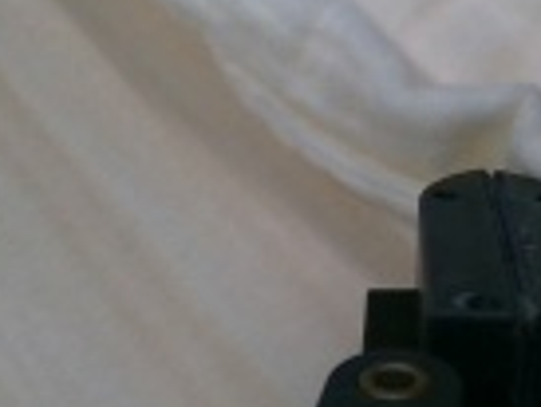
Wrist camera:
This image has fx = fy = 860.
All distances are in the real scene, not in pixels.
Measured point to point, the spot at pixel [388, 163] and the spot at pixel [428, 333] are 34 mm apart.
The spot at pixel [144, 69] sits 146 mm from the camera.
Along the camera's viewing axis, the spot at pixel [290, 1] is 105 mm out.
The spot at pixel [507, 175] has a depth from the camera of 93 mm.
Weighing the spot at pixel [515, 405] against the spot at pixel [388, 163] for camera distance, the nearer is the spot at pixel [515, 405].
The estimated distance from the spot at pixel [515, 405] to the spot at pixel [144, 69] is 93 mm.
